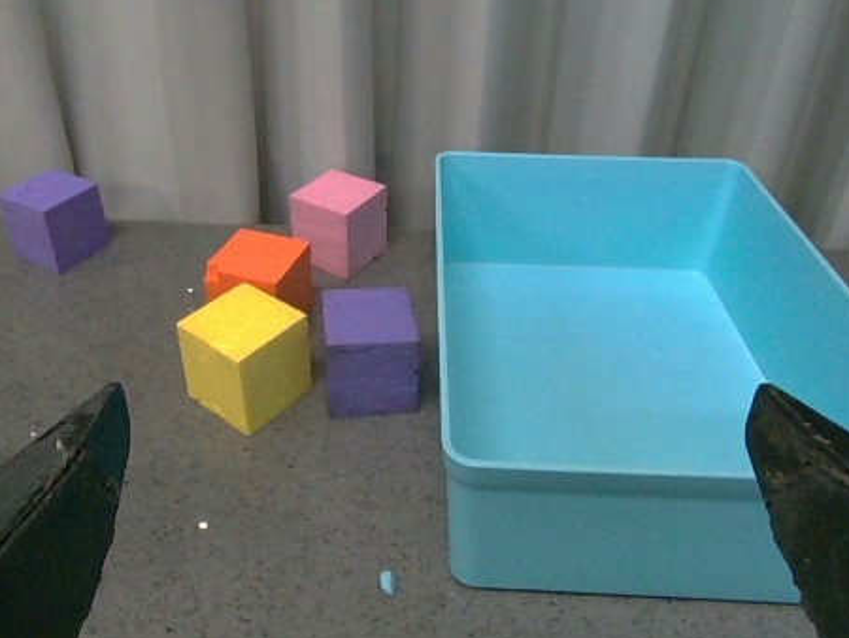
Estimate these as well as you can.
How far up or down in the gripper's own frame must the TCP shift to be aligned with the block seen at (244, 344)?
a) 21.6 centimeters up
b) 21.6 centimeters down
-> b
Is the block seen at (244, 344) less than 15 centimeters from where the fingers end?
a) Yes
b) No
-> b
